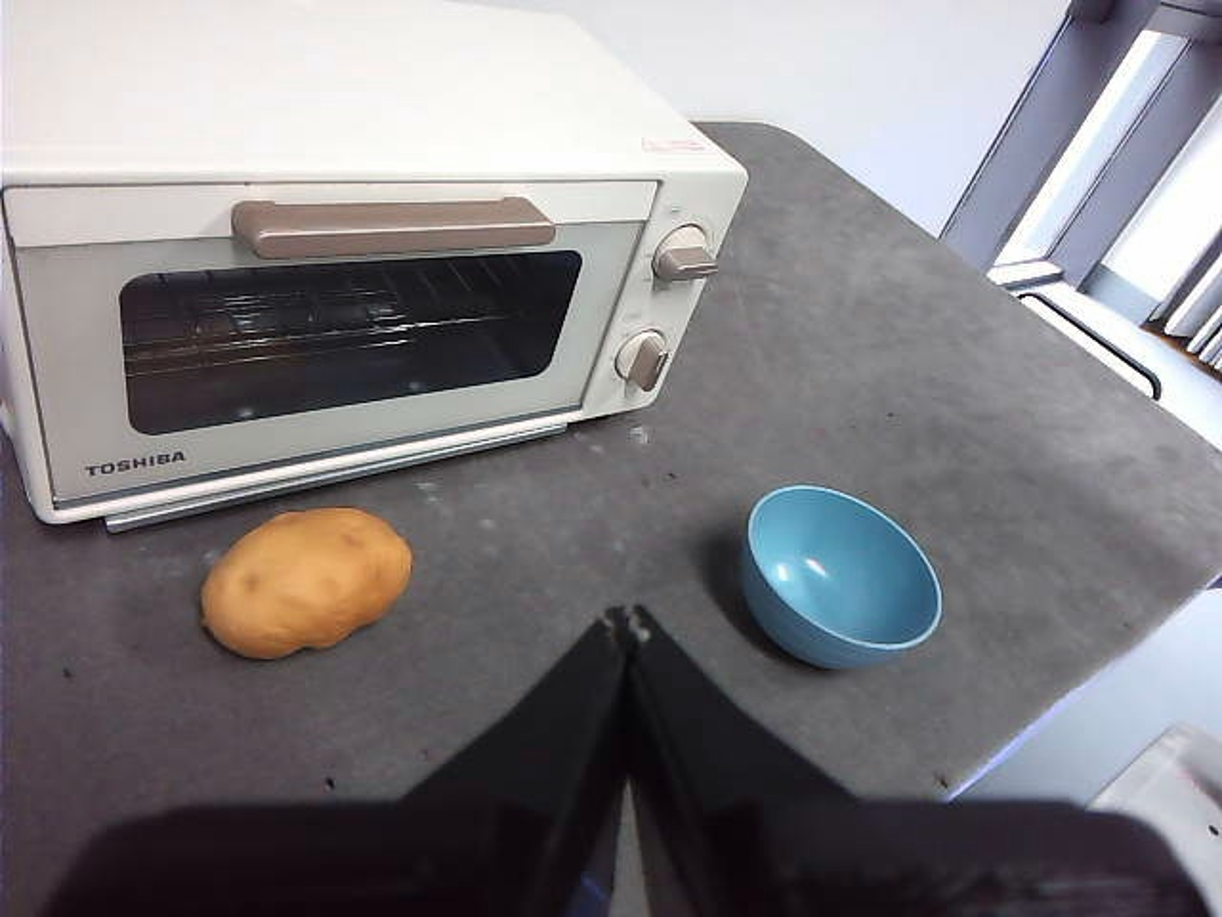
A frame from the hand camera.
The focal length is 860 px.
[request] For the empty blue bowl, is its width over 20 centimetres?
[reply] Nope
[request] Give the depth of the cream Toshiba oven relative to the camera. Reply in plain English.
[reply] I'd estimate 40.2 centimetres.
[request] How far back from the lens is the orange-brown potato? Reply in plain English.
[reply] Maybe 39.0 centimetres.
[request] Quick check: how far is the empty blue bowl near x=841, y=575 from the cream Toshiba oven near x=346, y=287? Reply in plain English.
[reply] Estimated: 34.1 centimetres.
